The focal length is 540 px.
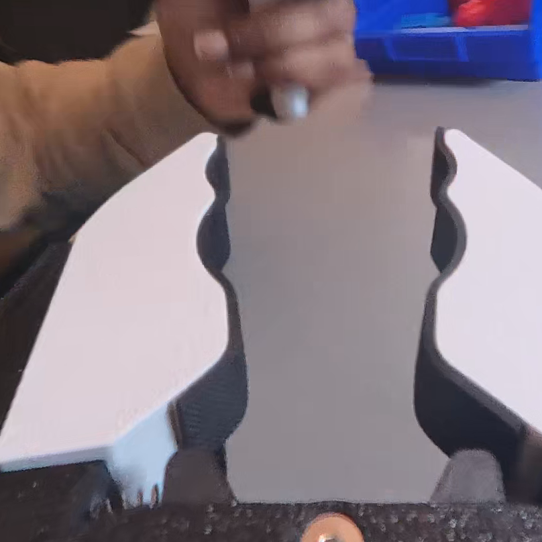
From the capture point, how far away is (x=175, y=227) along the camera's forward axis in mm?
98

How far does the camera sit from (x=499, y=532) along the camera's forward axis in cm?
5.4

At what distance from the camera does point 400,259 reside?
0.30m

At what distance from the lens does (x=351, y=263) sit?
320mm

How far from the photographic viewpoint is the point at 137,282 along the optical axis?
0.09 meters

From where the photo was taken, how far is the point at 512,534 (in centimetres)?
5.4

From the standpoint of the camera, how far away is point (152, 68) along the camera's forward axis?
1.104 feet

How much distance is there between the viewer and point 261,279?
343 millimetres
